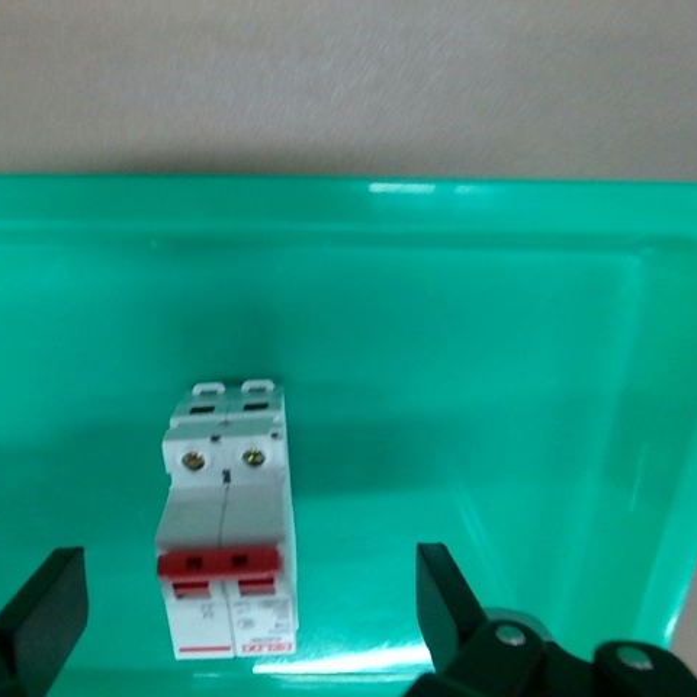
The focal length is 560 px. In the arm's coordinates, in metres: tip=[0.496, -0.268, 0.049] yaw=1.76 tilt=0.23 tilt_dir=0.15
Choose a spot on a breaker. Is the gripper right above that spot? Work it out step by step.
Breaker: pixel (224, 537)
Going straight down, the gripper lands at: (251, 555)
Error right in the image ≈ -0.006 m
Error up in the image ≈ 0.013 m
Image right, in the arm's axes = (cos(yaw), sin(yaw)) = (cos(1.76), sin(1.76)) = (-0.188, 0.982)
Image up, in the arm's axes = (-sin(yaw), cos(yaw)) = (-0.982, -0.188)
Move = error right × image right + error up × image up = -0.006 × (-0.188, 0.982) + 0.013 × (-0.982, -0.188) = (-0.012, -0.008) m
Target = tip + move = (0.496, -0.268) + (-0.012, -0.008) = (0.484, -0.276) m
Distance to move = √((-0.012)² + (-0.008)²) = 0.014 m
Lined up (within 0.02 m)? 0.014 < 0.02, so yes
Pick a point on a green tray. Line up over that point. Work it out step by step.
Green tray: pixel (508, 359)
Going straight down, the gripper lands at: (251, 555)
Error right in the image ≈ 0.091 m
Error up in the image ≈ 0.040 m
Image right, in the arm's axes = (cos(yaw), sin(yaw)) = (cos(1.76), sin(1.76)) = (-0.188, 0.982)
Image up, in the arm's axes = (-sin(yaw), cos(yaw)) = (-0.982, -0.188)
Move = error right × image right + error up × image up = 0.091 × (-0.188, 0.982) + 0.040 × (-0.982, -0.188) = (-0.056, 0.082) m
Target = tip + move = (0.496, -0.268) + (-0.056, 0.082) = (0.440, -0.186) m
Distance to move = √((-0.056)² + 0.082²) = 0.099 m
Already lined up (within 0.02 m)? 0.099 ≥ 0.02, so no
